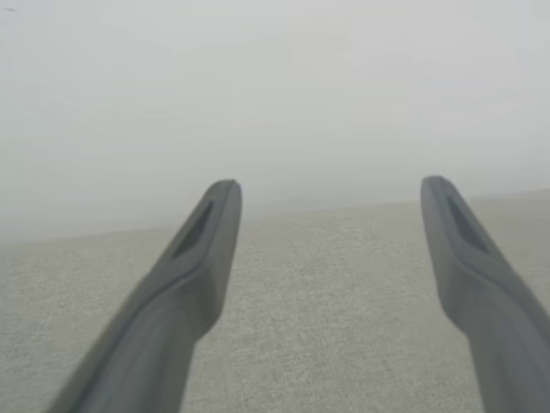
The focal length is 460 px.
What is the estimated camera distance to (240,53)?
529 mm

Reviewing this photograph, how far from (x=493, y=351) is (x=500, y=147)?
26.66 inches

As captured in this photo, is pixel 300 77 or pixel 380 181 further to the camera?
pixel 380 181

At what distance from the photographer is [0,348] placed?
0.292 m

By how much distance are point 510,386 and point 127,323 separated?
58mm

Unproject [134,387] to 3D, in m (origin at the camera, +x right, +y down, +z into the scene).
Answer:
(-0.019, 0.025, 0.070)

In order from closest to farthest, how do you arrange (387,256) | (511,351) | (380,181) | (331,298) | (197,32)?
(511,351), (331,298), (387,256), (197,32), (380,181)

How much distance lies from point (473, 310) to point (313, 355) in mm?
216

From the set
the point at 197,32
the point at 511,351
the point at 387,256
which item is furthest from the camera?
the point at 197,32

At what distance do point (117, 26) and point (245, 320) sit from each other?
35.6 centimetres

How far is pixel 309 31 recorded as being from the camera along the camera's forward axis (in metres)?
0.529

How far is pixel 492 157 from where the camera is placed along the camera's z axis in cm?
66.0

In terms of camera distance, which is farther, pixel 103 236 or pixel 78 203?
pixel 78 203

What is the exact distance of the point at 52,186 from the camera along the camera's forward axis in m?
0.565

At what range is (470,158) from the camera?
65.3 cm

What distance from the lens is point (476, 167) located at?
0.663 m

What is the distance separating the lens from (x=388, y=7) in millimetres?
531

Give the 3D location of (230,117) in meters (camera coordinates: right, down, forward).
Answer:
(-0.053, -0.109, 0.561)

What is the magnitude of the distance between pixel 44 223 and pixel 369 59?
0.438 metres

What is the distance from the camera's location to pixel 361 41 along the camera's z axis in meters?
0.545

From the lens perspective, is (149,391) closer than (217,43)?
Yes

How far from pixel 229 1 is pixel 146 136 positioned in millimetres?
183

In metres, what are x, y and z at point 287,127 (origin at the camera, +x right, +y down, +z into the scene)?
(0.016, -0.101, 0.580)
